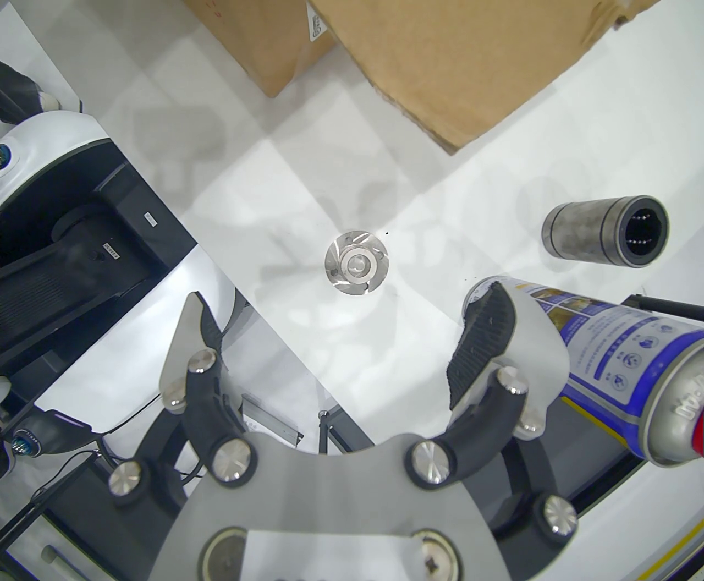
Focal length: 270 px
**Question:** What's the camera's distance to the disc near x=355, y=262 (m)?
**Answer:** about 0.238 meters

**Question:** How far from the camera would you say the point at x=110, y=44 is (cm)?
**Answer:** about 20.1 centimeters

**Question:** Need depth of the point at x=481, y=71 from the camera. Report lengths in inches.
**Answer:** about 2.8 inches

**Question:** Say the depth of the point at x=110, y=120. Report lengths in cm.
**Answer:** about 21.2 centimeters

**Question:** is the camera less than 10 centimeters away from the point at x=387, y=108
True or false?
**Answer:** false

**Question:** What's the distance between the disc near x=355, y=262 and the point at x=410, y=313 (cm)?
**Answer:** about 7.1 centimeters

